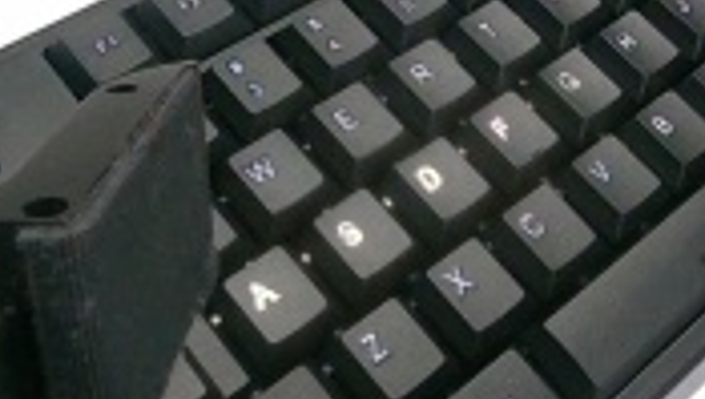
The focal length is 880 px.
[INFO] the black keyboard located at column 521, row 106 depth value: 17 cm
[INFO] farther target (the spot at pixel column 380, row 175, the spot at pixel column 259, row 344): The spot at pixel column 380, row 175
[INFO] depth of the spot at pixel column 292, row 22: 17 cm
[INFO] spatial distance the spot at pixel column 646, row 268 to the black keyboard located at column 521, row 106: 4 cm
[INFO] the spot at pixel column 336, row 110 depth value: 16 cm
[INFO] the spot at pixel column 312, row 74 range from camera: 17 cm
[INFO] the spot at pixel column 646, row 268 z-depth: 16 cm
